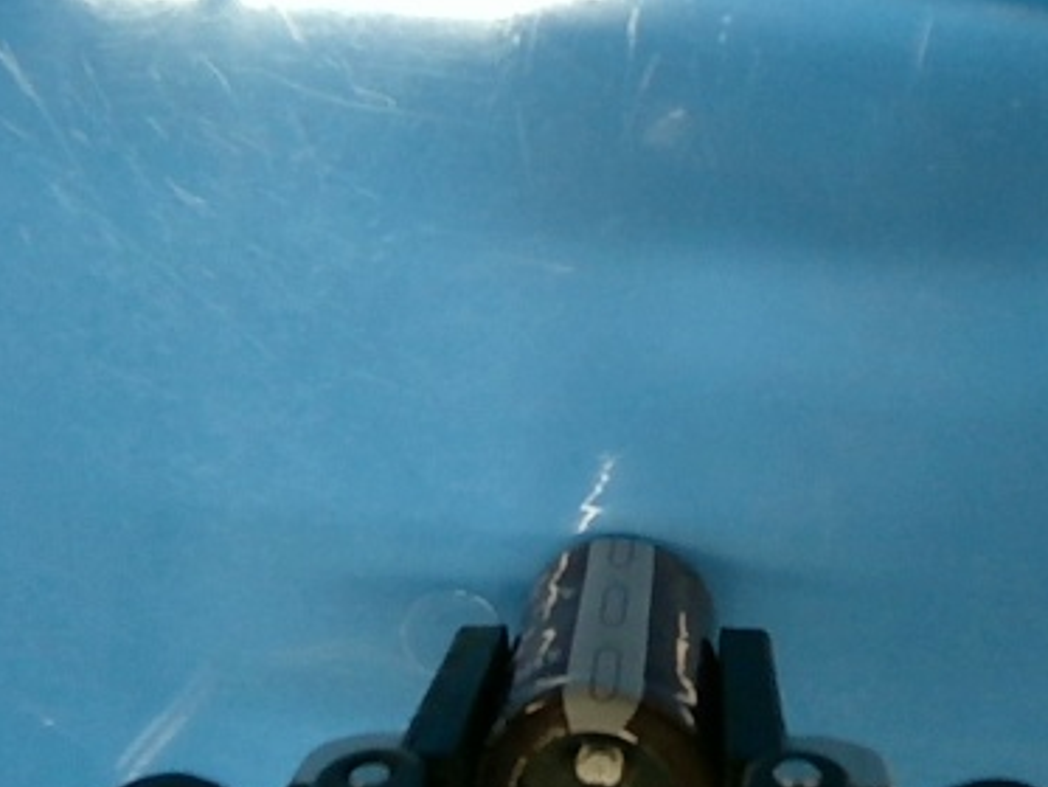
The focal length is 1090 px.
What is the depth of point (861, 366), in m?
0.158
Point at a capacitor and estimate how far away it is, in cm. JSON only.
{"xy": [602, 751], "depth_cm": 12.5}
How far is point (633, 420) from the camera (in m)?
0.162
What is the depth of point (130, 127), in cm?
15.4
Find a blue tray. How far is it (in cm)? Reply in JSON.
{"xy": [403, 113], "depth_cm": 15.2}
